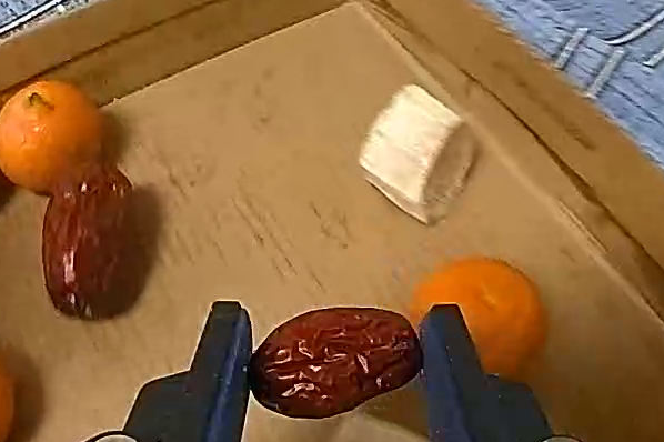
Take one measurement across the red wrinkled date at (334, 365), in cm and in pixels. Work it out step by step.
Physical size ≈ 1.9 cm
Edge pixels: (323, 308), (344, 411)
Size in the image = √((344 - 323)² + (411 - 308)²) = 105 px
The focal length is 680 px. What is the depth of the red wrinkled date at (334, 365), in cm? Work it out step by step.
Depth = focal length · physical size / size in the image = 680 · 1.9 / 105 = 12.3 cm
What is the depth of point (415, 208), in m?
0.192
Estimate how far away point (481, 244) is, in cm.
19.4
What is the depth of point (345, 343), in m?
0.115
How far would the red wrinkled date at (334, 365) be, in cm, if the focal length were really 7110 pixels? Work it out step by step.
Depth = focal length · physical size / size in the image = 7110 · 1.9 / 105 = 128.7 cm
